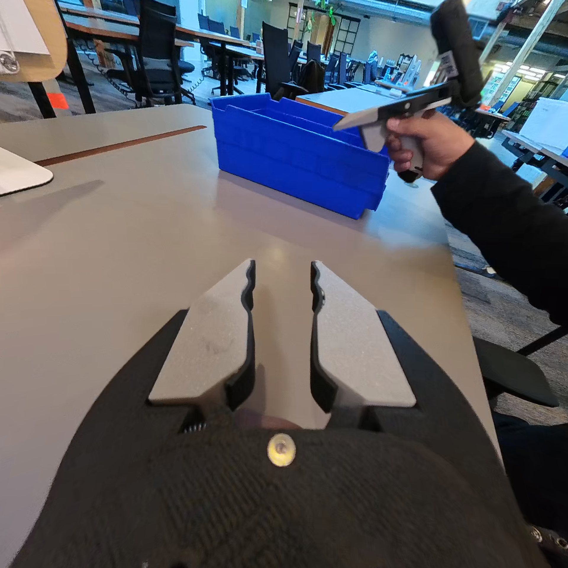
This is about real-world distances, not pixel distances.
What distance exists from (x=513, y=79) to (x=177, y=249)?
7955 mm

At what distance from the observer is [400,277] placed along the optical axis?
0.996 feet

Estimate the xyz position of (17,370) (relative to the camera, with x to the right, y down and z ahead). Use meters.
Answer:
(-0.172, 0.056, 0.154)

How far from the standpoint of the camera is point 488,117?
466.5 cm

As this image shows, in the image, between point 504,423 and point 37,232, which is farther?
point 504,423

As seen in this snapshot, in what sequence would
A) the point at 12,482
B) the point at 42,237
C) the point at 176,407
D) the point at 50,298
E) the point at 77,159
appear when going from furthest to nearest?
the point at 77,159 > the point at 42,237 > the point at 50,298 > the point at 12,482 > the point at 176,407

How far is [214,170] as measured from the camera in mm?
428

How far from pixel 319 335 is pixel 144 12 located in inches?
120.94

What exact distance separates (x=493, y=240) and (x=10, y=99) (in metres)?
4.29

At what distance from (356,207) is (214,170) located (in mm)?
259

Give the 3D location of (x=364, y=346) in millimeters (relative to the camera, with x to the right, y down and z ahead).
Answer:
(27, 21, 78)

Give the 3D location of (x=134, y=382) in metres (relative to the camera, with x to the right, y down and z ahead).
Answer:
(-0.042, 0.028, 0.067)

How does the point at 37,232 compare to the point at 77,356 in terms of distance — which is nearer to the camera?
the point at 77,356

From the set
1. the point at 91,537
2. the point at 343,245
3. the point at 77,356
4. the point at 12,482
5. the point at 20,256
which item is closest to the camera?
the point at 91,537

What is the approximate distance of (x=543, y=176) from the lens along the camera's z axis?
10.394ft

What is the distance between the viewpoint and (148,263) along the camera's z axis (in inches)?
9.48

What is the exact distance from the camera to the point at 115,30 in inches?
78.24

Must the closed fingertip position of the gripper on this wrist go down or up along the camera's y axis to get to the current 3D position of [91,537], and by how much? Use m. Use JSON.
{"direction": "down", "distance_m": 0.056}

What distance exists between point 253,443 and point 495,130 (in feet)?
23.62

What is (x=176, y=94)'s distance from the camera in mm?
2610

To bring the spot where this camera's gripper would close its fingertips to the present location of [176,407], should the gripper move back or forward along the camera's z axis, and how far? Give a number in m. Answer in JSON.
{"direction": "back", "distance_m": 0.091}

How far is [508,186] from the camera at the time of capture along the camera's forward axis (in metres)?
0.32

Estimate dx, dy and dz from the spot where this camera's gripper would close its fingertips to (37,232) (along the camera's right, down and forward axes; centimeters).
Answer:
(-24.9, -3.7, 8.8)

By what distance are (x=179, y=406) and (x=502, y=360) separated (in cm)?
58.2

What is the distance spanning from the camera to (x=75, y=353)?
0.17 metres

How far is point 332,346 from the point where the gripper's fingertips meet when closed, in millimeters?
84
